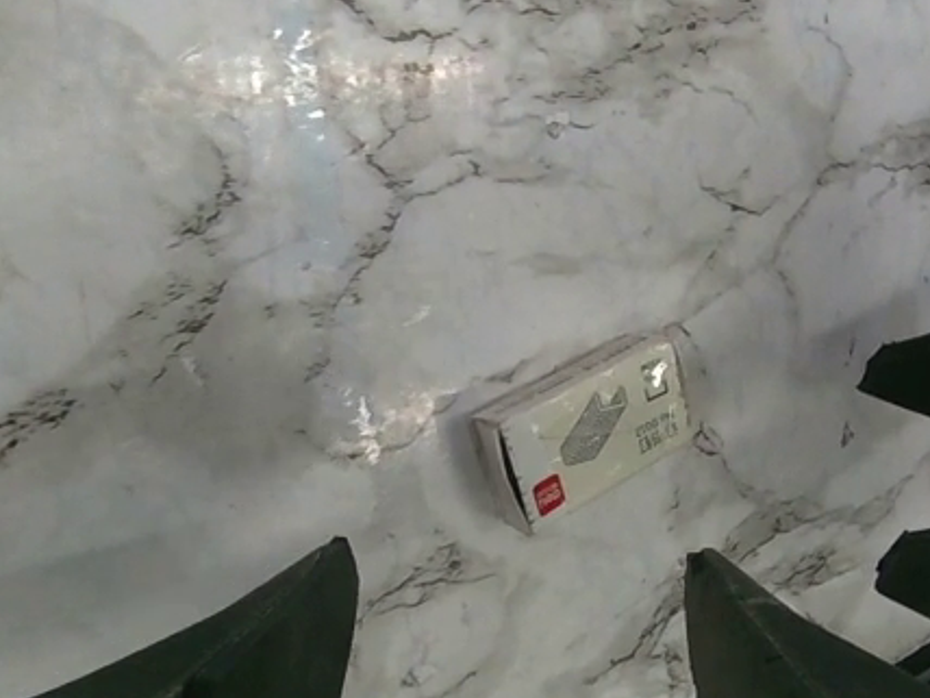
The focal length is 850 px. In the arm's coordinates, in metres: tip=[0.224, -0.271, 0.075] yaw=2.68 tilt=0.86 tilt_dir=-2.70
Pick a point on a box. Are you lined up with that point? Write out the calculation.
Box: at (581, 431)
Spot straight below the gripper: (370, 488)
Gap right in the image ~ 0.048 m
Gap up in the image ~ 0.011 m
Image right, in the arm's axes = (cos(yaw), sin(yaw)) = (cos(2.68), sin(2.68)) = (-0.895, 0.445)
Image up, in the arm's axes = (-sin(yaw), cos(yaw)) = (-0.445, -0.895)
Move = gap right * image right + gap up * image up = 0.048 * (-0.895, 0.445) + 0.011 * (-0.445, -0.895) = (-0.048, 0.012) m
Goal = tip + move = (0.224, -0.271) + (-0.048, 0.012) = (0.176, -0.259) m
Length of the move = sqrt((-0.048)**2 + 0.012**2) = 0.049 m
Lined up (within 0.02 m)? 0.049 >= 0.02, so no
